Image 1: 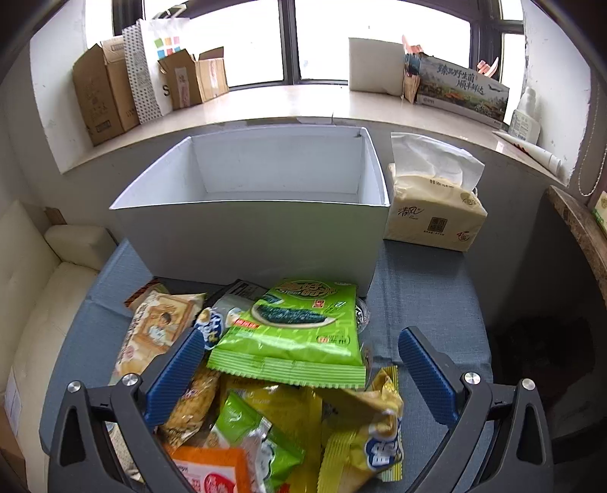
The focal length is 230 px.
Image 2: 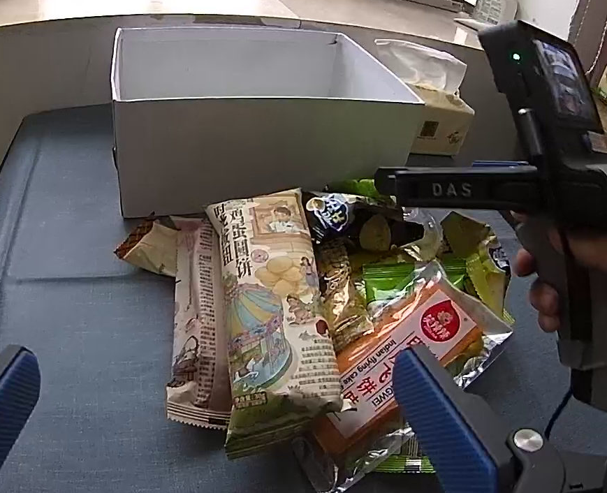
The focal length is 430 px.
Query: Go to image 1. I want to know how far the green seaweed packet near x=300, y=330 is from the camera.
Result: The range from the camera to the green seaweed packet near x=300, y=330 is 12.8 centimetres.
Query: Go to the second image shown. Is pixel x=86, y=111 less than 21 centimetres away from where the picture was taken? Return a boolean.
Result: false
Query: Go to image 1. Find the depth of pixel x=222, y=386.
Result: Pixel x=222, y=386 sits 15.9 centimetres from the camera.
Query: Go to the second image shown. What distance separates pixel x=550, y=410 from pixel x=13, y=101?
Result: Straight-line distance, pixel x=550, y=410 to pixel x=13, y=101: 70.8 centimetres.
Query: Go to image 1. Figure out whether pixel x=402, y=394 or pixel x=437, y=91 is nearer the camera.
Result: Depth-wise, of pixel x=437, y=91 and pixel x=402, y=394, the nearer is pixel x=402, y=394.
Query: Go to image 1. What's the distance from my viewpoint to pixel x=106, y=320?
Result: Pixel x=106, y=320 lies at roughly 23.7 centimetres from the camera.
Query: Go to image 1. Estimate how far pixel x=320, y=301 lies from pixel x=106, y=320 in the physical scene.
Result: Pixel x=106, y=320 and pixel x=320, y=301 sit about 29.7 centimetres from each other.
